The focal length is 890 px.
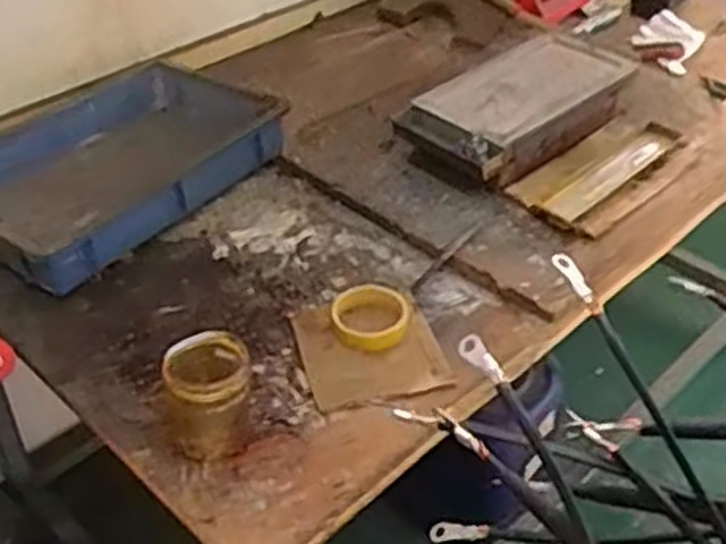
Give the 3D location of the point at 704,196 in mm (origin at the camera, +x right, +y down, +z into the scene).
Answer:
(497, -109, 1302)

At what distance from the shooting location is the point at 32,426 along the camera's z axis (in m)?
1.695

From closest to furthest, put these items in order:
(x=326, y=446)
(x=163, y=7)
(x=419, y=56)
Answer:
(x=326, y=446), (x=163, y=7), (x=419, y=56)

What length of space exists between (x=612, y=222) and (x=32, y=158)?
852 mm

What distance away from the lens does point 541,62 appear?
1398 millimetres

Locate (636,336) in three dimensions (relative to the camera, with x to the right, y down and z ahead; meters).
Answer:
(0.661, 0.155, 2.156)

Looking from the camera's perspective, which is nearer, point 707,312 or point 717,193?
point 717,193

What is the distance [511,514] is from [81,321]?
98.4 cm

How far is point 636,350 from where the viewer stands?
85.06 inches

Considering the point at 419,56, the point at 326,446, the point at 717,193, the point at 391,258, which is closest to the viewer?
the point at 326,446

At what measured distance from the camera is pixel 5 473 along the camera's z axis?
5.645 ft

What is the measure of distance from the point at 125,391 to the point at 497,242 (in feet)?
1.699

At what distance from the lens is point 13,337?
1.029 m

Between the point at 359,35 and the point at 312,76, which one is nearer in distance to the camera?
the point at 312,76

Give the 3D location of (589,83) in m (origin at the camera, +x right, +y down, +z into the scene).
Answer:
(0.343, -0.287, 1.352)

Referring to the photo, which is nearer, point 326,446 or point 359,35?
point 326,446

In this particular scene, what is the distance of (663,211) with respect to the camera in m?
1.264

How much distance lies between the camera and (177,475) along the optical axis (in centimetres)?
89.8

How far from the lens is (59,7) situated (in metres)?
1.339

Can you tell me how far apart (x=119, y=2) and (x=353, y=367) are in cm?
78.6

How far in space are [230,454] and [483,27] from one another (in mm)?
1060

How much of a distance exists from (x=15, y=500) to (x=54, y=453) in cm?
20.5

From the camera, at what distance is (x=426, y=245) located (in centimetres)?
119.3
